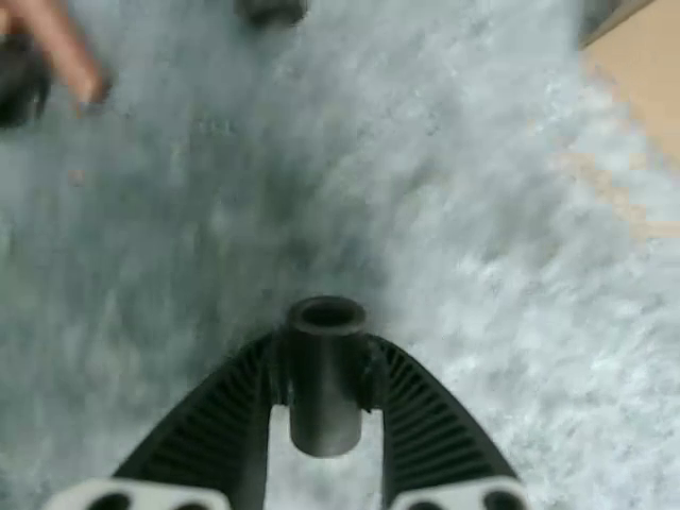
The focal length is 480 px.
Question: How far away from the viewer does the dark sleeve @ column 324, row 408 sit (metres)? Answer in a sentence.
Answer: In camera coordinates, the dark sleeve @ column 324, row 408 has a depth of 0.103 m.

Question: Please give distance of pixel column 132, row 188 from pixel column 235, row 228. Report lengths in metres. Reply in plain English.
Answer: Straight-line distance, pixel column 132, row 188 to pixel column 235, row 228: 0.027 m.

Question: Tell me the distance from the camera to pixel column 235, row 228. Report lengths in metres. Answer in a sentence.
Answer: Looking through the camera, pixel column 235, row 228 is about 0.128 m away.

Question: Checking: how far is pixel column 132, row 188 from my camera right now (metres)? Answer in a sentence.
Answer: Along the camera's viewing axis, pixel column 132, row 188 is 0.123 m out.

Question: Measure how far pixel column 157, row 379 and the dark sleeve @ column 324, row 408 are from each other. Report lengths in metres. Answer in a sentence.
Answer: Taking depth into account, pixel column 157, row 379 and the dark sleeve @ column 324, row 408 are 0.047 m apart.

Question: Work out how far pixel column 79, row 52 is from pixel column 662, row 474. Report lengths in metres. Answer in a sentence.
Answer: Between pixel column 79, row 52 and pixel column 662, row 474, the distance is 0.209 m.

